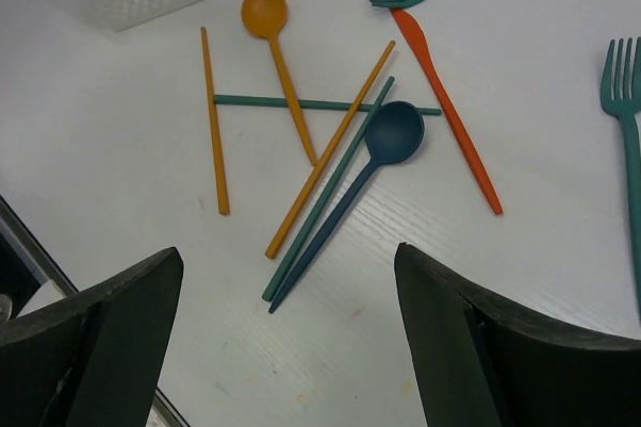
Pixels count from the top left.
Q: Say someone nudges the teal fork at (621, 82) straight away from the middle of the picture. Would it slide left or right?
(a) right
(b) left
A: a
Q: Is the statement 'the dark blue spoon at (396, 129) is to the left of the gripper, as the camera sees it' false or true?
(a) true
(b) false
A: b
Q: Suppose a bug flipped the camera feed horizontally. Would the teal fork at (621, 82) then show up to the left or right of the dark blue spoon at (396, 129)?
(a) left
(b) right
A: a
